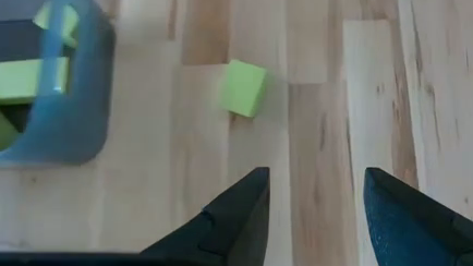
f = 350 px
range to the loose green block from gripper tips: 15.2 centimeters
